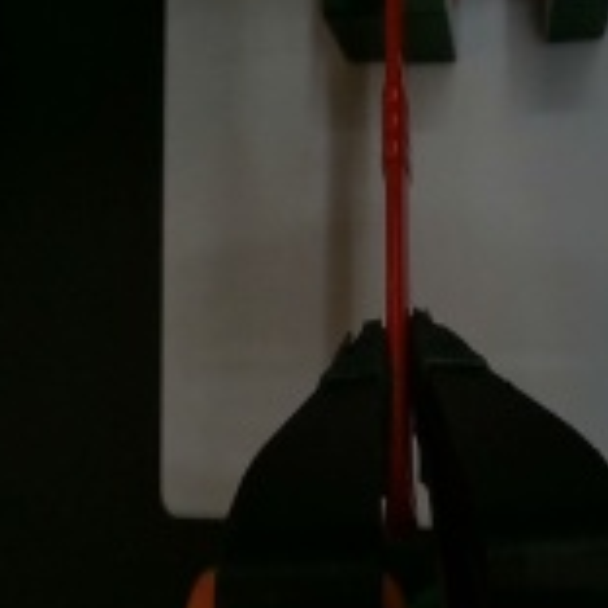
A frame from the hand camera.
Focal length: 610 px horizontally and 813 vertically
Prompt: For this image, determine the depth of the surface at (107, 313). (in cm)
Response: It's roughly 27.6 cm from the lens.

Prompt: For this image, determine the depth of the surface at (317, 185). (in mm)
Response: Around 250 mm.

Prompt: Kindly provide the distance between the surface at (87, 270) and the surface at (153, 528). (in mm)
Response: The distance is about 89 mm.

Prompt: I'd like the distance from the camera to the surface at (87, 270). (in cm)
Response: I'd say 28.0 cm.

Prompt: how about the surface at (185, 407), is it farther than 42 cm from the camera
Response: no

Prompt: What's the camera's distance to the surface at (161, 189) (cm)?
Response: Estimated at 27.2 cm.

